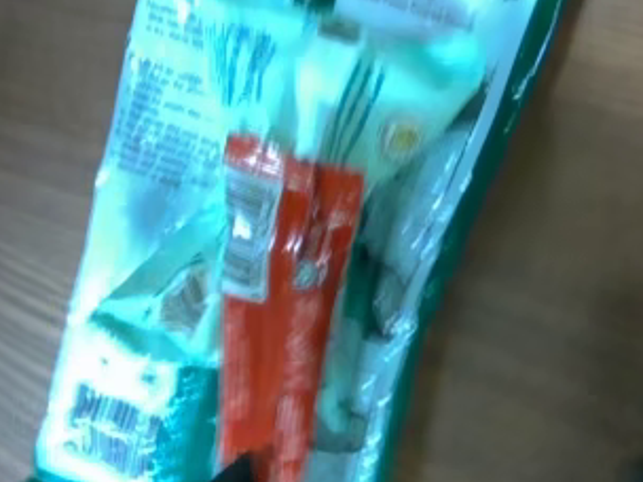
Of the surface at (263, 56) and the surface at (117, 106), the one with the larger depth is the surface at (117, 106).
Of the surface at (83, 316) and the surface at (250, 292), nearest the camera position is the surface at (250, 292).
For the surface at (292, 277) versus the surface at (455, 227), closer to the camera is the surface at (292, 277).
A straight line from the surface at (250, 292) to the surface at (83, 316) would be 111 mm long.
The direct distance between the surface at (263, 56) and the surface at (491, 189) works out to 75 mm.
From the lens, the surface at (491, 189) is about 197 mm away.
